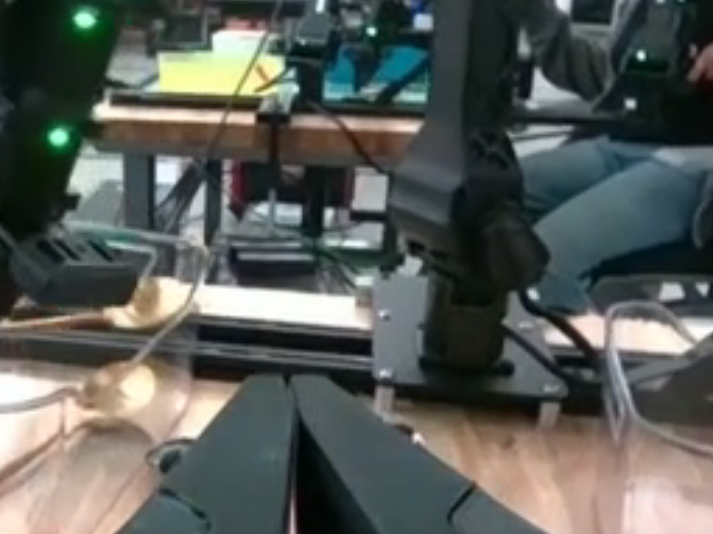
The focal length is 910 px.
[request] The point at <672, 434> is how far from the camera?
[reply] Around 24.5 inches.
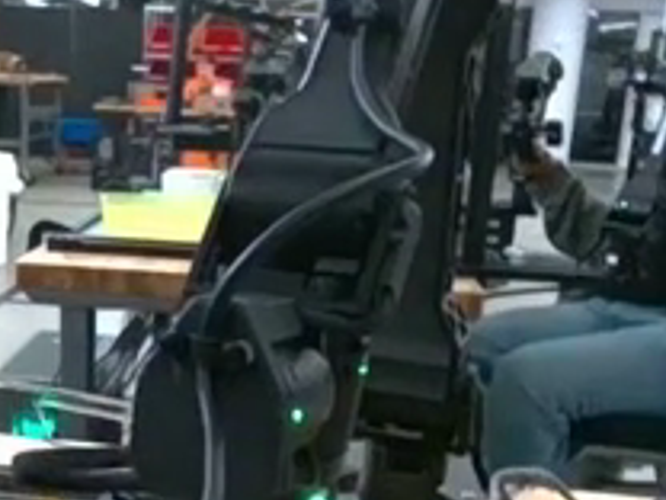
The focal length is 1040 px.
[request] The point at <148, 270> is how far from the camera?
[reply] Around 68.5 inches.
